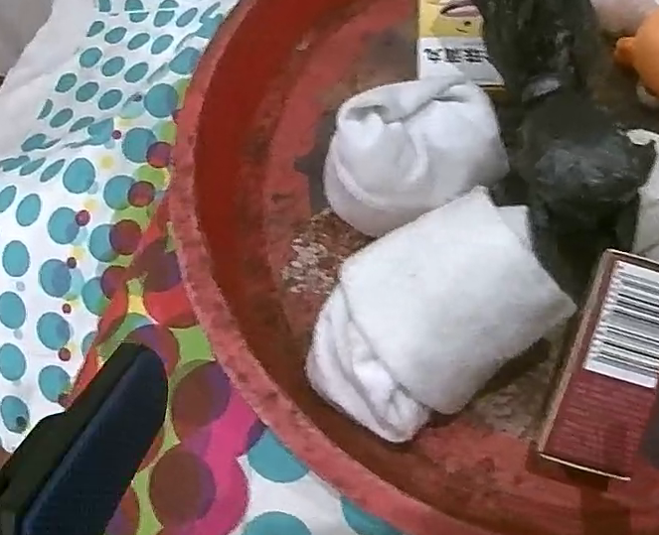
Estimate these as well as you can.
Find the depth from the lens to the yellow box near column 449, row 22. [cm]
22.9 cm

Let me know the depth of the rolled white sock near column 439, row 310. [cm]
15.7 cm

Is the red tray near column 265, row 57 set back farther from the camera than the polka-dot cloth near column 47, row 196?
no

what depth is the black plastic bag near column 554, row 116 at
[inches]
6.5 in

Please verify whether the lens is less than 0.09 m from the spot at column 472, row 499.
no

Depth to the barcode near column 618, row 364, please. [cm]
15.2 cm

